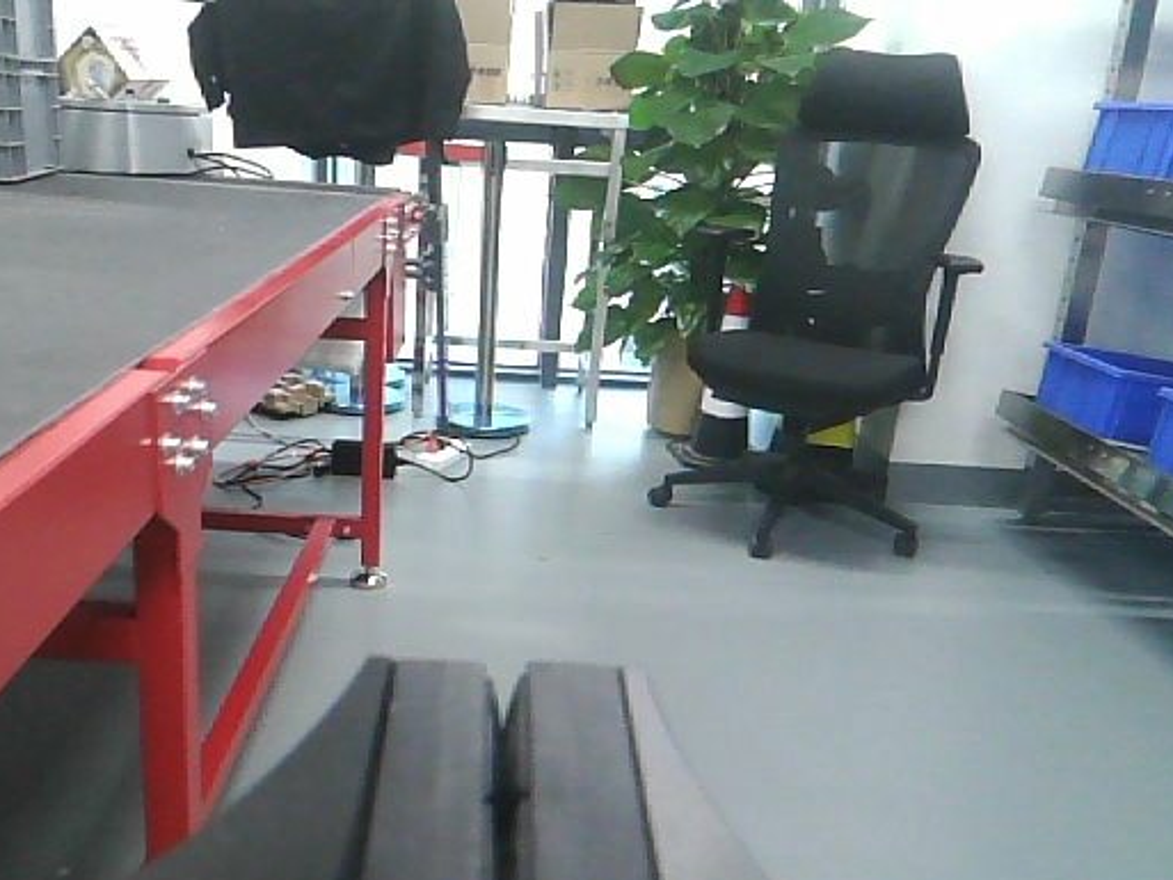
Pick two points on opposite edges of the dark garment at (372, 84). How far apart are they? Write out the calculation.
Actual span ≈ 61.2 cm
Endpoints: (197, 84), (469, 84)
Span in pixels = 469 - 197 = 272 px
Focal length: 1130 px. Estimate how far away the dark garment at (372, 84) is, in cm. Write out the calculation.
Distance from the camera = focal length · actual span / span in pixels = 1130 · 61.2 / 272 = 254.2 cm
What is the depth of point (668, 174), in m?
3.355
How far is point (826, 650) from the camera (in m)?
2.219
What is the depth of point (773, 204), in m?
3.049
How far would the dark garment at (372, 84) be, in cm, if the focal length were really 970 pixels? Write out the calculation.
Distance from the camera = focal length · actual span / span in pixels = 970 · 61.2 / 272 = 218.2 cm
